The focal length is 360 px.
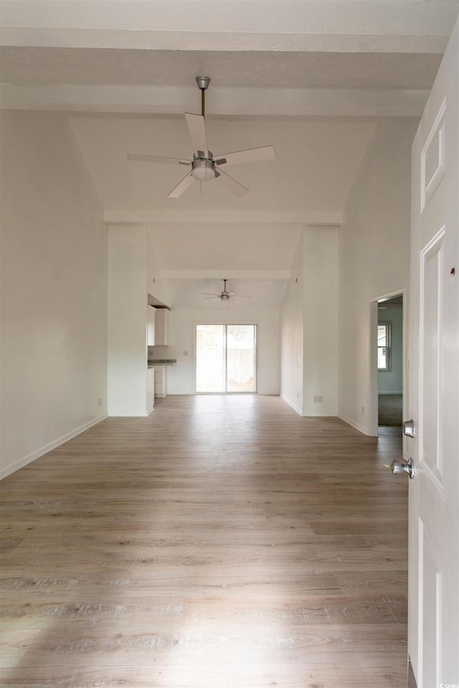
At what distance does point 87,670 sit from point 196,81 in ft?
9.86

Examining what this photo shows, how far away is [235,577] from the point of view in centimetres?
184

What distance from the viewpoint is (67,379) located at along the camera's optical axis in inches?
178

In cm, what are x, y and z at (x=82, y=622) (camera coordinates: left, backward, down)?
(63, -154, 121)

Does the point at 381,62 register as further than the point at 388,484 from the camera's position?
No

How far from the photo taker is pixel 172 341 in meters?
9.55

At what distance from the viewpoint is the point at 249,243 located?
688 centimetres

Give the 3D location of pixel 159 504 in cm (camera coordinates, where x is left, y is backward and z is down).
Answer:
(53, -270, 122)

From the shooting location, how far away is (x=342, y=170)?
515cm

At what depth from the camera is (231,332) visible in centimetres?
972

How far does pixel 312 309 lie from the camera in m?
6.19

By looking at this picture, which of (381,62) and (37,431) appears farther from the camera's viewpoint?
(37,431)

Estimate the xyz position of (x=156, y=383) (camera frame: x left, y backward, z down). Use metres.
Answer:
(1.81, -8.85, 0.97)

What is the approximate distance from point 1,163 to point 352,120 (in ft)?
12.2

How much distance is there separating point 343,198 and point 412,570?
5.55 meters

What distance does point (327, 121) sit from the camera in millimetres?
4172

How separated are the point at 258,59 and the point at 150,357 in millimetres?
7782

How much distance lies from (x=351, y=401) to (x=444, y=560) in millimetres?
4965

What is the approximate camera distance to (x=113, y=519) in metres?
2.48

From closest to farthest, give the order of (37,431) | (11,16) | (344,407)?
(11,16), (37,431), (344,407)

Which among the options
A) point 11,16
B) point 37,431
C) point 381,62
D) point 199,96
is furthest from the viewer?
point 37,431

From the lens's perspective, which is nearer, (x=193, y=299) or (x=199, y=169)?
(x=199, y=169)

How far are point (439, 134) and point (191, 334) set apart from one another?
8.78 metres
